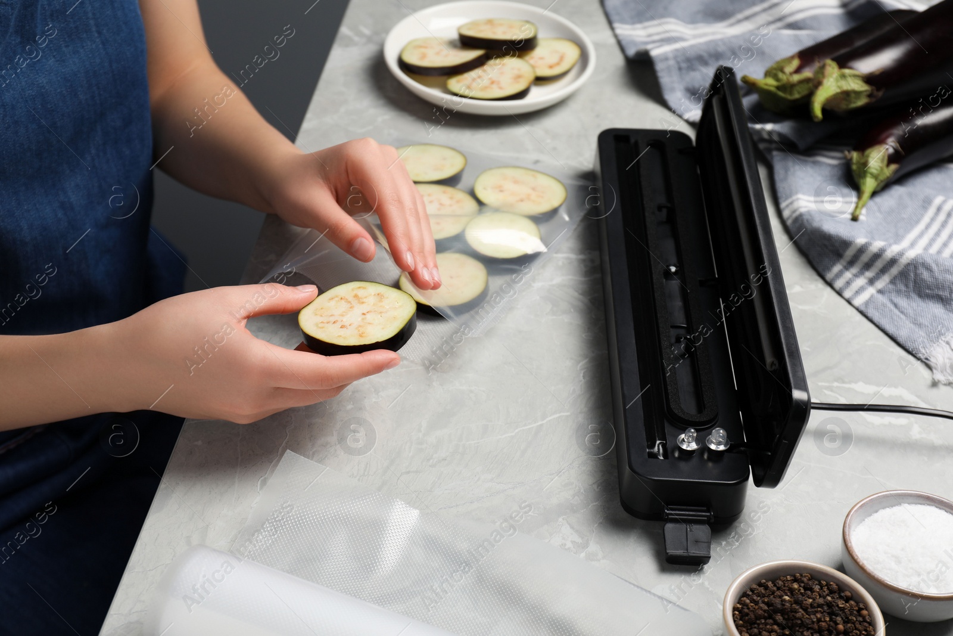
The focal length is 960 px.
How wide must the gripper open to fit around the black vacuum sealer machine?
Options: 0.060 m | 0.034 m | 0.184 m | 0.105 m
0.105 m
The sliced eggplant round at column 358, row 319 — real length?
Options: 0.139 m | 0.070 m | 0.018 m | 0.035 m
0.070 m
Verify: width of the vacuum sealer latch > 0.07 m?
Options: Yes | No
No
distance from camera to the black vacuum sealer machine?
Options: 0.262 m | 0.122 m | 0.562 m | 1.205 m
0.562 m
